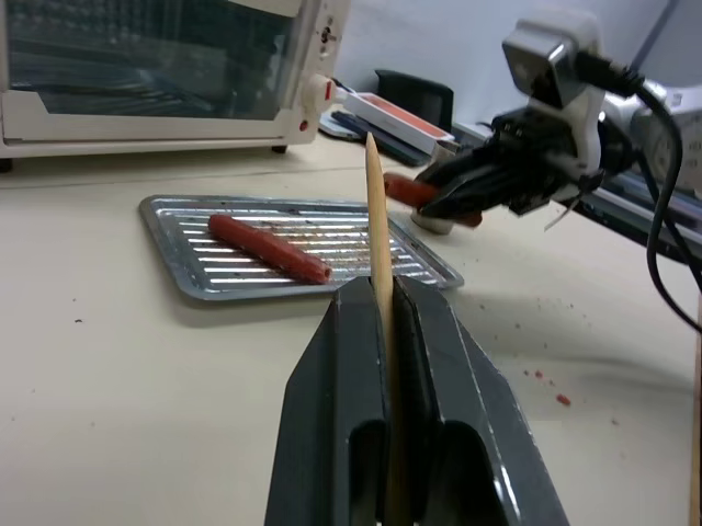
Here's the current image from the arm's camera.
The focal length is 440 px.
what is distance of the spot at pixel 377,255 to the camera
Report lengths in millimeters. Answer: Seen from the camera, the spot at pixel 377,255 lies at a depth of 99 millimeters.
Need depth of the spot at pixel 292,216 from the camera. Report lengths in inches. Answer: The spot at pixel 292,216 is at a depth of 14.5 inches.
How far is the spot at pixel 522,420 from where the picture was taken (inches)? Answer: The distance between the lens and the spot at pixel 522,420 is 2.4 inches.
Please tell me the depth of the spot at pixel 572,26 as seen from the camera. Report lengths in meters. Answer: The distance from the camera to the spot at pixel 572,26 is 0.240 meters.
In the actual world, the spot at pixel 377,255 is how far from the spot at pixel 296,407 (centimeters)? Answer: distance from the spot at pixel 377,255 to the spot at pixel 296,407 is roughly 4.5 centimeters
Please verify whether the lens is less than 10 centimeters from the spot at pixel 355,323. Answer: yes
